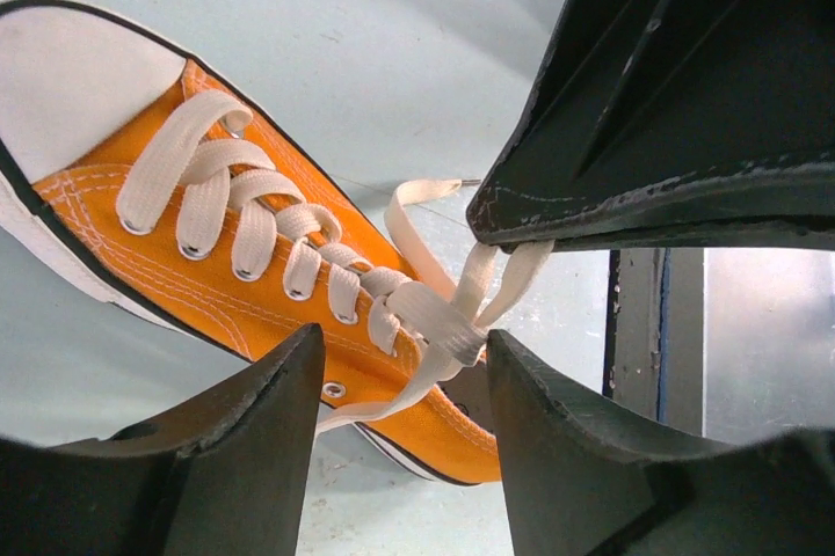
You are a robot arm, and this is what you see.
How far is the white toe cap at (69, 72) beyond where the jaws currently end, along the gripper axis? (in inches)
Around 2.0in
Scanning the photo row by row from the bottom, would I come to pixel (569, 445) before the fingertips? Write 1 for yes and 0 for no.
1
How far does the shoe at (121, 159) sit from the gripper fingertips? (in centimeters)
Around 9.4cm
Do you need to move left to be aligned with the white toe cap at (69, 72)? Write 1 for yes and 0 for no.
1
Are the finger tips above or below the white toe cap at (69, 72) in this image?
Below
